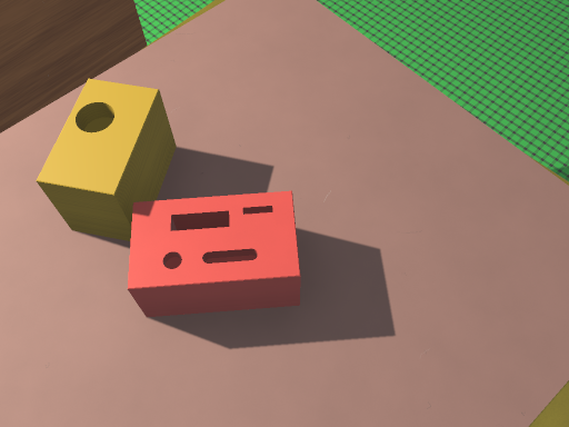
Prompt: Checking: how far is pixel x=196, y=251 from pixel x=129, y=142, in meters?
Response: 0.092 m

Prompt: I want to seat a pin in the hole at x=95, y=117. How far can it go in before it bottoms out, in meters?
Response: 0.017 m

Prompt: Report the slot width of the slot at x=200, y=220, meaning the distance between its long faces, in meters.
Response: 0.012 m

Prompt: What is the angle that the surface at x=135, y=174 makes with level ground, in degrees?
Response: 90°

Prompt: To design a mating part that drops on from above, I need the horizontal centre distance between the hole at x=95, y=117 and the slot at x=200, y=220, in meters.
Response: 0.108 m

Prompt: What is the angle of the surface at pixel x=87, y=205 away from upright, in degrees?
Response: 0°

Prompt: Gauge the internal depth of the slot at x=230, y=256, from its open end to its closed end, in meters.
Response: 0.010 m

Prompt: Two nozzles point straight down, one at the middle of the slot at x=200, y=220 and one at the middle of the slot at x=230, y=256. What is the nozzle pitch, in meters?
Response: 0.034 m

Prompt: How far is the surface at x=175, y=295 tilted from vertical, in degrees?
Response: 0°

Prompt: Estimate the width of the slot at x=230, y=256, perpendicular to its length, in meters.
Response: 0.008 m

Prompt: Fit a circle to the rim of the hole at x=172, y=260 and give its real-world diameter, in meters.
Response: 0.012 m

